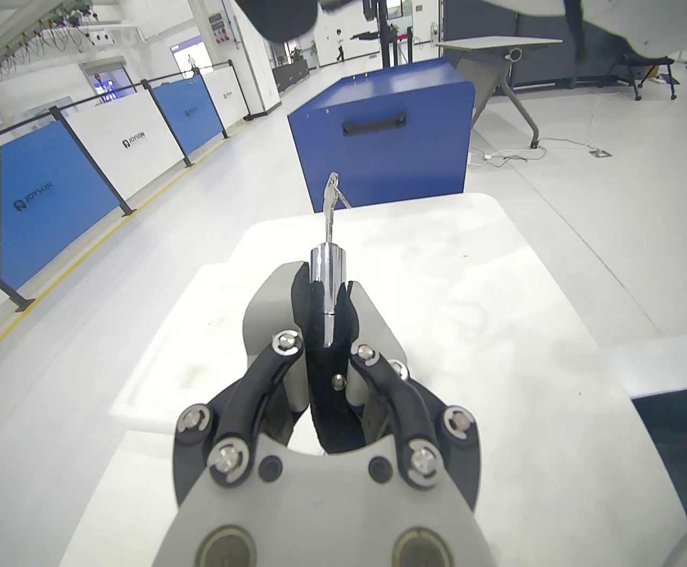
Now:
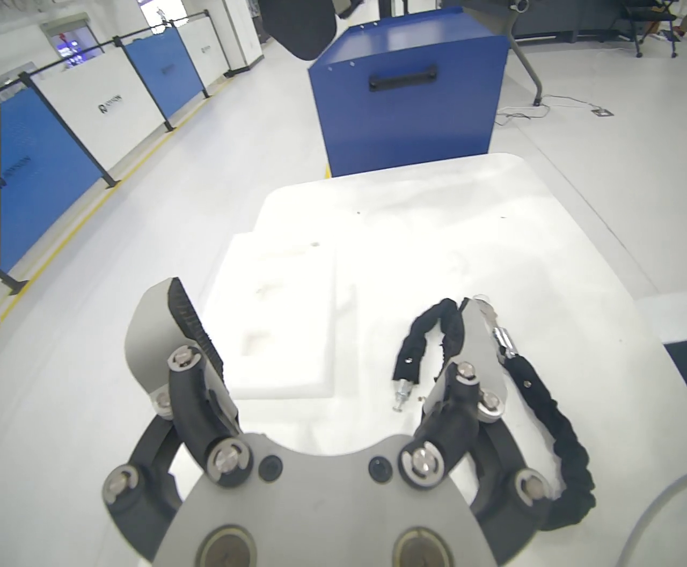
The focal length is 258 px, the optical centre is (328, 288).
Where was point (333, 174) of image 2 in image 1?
[314, 210]
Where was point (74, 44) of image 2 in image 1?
[110, 83]
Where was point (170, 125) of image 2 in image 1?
[189, 162]
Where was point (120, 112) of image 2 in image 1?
[142, 147]
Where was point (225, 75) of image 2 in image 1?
[244, 118]
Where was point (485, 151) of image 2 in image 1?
[460, 191]
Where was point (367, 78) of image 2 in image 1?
[341, 124]
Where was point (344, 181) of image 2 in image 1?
[321, 217]
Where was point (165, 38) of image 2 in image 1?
[191, 83]
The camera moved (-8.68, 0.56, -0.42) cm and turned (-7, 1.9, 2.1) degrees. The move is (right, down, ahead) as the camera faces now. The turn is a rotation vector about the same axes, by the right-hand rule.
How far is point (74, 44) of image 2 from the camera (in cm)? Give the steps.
Same point in image 1: (110, 83)
Lens distortion: too large to triangulate
Estimated depth ≈ 321.9 cm
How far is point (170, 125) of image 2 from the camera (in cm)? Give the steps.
Same point in image 1: (189, 162)
Lens distortion: too large to triangulate
Estimated depth ≈ 360.9 cm
